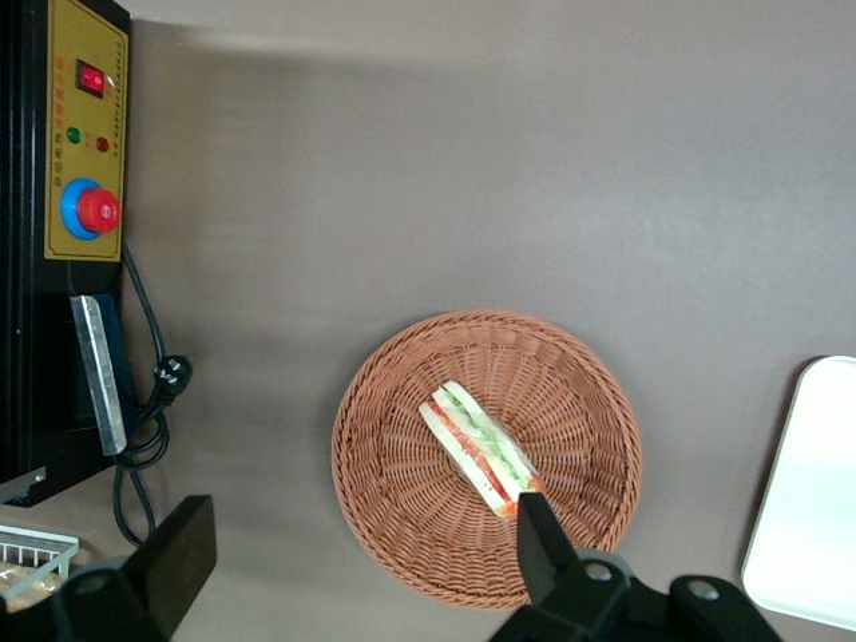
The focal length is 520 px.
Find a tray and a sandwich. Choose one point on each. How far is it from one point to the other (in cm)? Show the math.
Tray: at (813, 496), depth ~ 50.9 cm
Sandwich: at (476, 447), depth ~ 45.2 cm
Gap in the image plane ~ 34.3 cm
Depth gap = 50.9 - 45.2 = 5.7 cm
Total distance = sqrt(gap in the image plane**2 + depth gap**2) = sqrt(34.3**2 + 5.7**2) = 34.8 cm
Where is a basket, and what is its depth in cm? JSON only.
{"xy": [387, 520], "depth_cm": 53.3}
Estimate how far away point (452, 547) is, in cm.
54.0
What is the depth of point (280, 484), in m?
0.573
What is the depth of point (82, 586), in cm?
9.9
